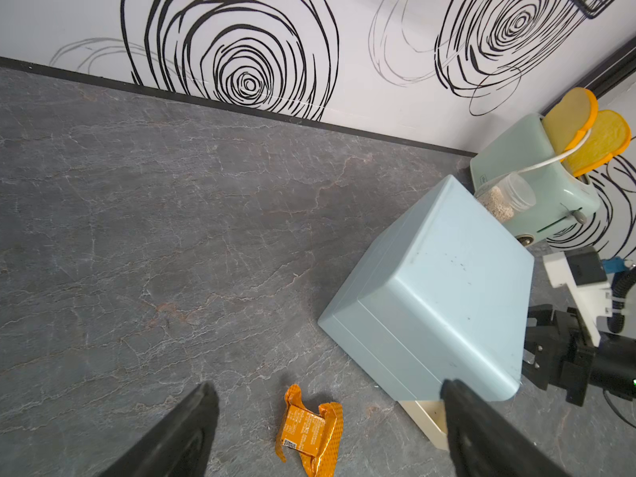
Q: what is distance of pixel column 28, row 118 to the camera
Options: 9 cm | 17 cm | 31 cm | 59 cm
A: 31 cm
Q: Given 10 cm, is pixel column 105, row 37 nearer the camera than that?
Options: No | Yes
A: No
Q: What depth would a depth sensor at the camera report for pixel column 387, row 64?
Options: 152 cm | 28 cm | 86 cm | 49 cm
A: 49 cm
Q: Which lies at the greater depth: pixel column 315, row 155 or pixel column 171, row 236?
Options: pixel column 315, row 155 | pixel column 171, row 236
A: pixel column 315, row 155
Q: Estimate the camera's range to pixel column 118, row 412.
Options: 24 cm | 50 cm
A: 24 cm
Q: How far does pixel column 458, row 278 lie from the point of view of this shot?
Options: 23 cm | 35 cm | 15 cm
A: 23 cm
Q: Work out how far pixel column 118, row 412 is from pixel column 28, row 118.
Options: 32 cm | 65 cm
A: 32 cm
